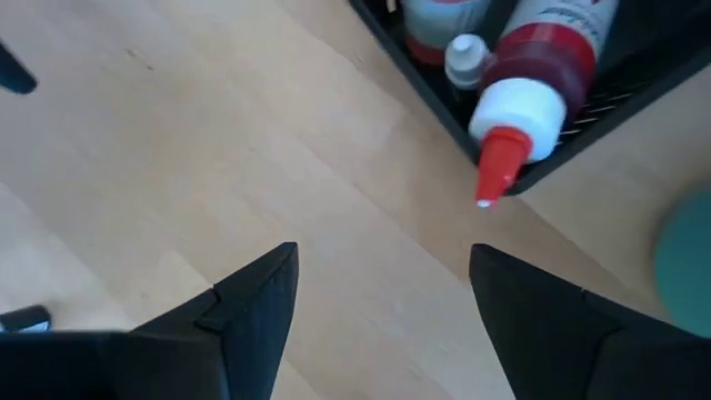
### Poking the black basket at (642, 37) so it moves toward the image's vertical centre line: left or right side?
Right

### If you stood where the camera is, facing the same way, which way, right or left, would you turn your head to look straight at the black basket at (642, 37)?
Right

